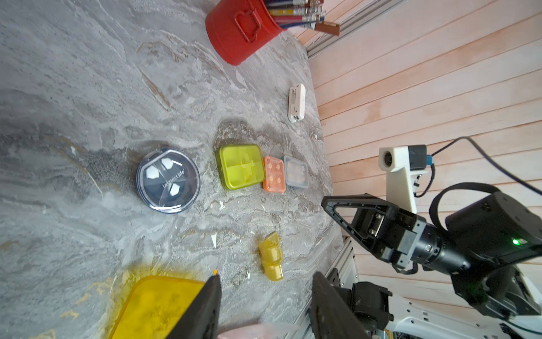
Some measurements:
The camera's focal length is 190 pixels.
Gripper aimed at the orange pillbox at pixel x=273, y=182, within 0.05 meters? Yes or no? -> no
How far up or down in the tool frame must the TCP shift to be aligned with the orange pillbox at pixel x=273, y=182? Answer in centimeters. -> down 10.4 centimeters
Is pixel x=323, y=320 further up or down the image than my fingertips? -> down
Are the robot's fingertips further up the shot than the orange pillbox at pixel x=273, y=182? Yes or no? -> no
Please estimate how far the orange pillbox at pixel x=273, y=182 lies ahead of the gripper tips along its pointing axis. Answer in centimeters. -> 27.5 centimeters
